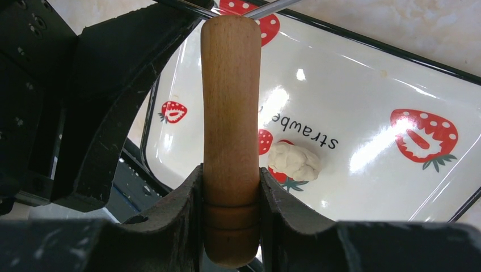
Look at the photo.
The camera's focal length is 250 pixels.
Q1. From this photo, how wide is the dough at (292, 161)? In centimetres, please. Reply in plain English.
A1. roughly 3.4 centimeters

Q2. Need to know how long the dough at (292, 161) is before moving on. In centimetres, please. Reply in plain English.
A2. That's around 5.6 centimeters.

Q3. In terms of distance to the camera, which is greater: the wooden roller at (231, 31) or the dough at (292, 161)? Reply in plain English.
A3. The dough is further.

